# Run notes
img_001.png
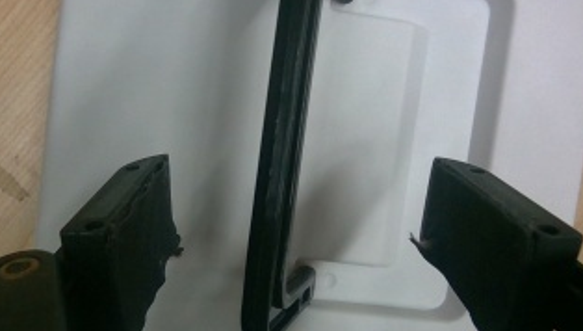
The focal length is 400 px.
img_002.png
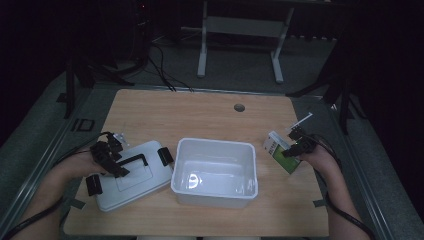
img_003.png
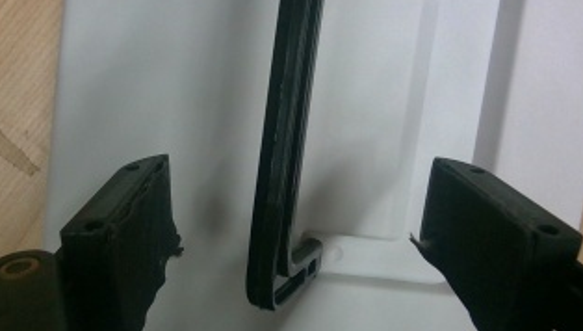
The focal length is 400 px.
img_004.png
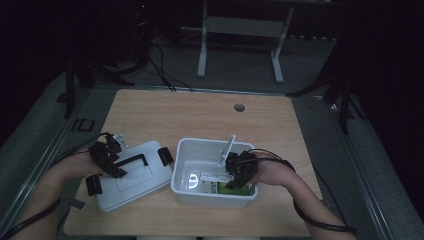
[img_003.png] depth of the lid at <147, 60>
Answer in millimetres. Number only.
147
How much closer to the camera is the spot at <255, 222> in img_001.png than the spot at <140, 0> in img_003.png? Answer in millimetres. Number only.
58
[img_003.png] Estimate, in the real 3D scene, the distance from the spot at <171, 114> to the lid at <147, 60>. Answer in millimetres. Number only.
22
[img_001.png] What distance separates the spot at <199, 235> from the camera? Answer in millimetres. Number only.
142
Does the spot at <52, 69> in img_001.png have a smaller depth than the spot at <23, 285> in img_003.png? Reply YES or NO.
NO
